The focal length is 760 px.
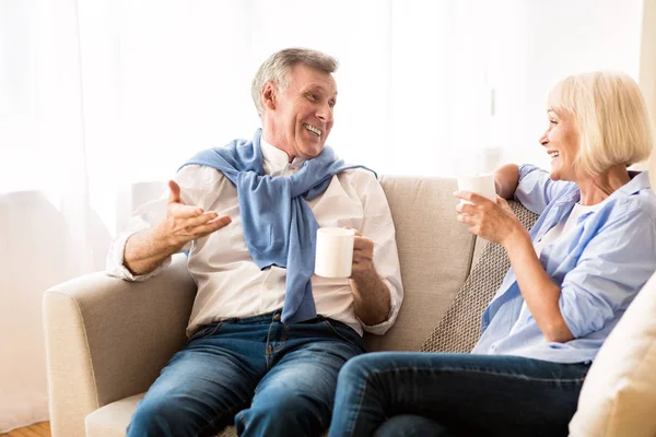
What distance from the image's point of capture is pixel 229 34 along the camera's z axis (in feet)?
9.56

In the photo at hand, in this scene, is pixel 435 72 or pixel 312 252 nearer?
pixel 312 252

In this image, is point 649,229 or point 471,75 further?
point 471,75

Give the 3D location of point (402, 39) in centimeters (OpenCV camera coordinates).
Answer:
(36, -86, 368)

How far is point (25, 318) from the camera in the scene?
101 inches

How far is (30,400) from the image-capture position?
8.53ft

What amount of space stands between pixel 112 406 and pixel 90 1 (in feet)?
4.52

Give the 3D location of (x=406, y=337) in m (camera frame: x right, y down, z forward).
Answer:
(0.22, 0.34, 2.17)

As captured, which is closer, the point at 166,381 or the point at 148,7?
the point at 166,381

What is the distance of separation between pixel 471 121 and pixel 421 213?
1.87 meters

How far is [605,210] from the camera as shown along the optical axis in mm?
1669

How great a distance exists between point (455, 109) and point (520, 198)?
1.87 meters

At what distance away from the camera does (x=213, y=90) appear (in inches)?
114

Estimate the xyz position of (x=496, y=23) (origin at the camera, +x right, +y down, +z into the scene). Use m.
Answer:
(0.89, -1.03, 4.02)

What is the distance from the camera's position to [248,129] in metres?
3.05

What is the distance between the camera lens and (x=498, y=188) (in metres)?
2.14

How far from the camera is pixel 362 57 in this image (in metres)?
3.47

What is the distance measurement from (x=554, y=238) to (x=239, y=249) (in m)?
0.84

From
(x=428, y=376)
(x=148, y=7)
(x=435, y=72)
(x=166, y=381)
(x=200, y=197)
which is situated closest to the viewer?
(x=428, y=376)

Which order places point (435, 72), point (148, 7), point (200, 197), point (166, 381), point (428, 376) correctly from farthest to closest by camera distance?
1. point (435, 72)
2. point (148, 7)
3. point (200, 197)
4. point (166, 381)
5. point (428, 376)

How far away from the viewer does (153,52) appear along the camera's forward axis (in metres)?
2.71

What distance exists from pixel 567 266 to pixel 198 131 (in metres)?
1.61

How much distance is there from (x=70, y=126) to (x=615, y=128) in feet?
5.50
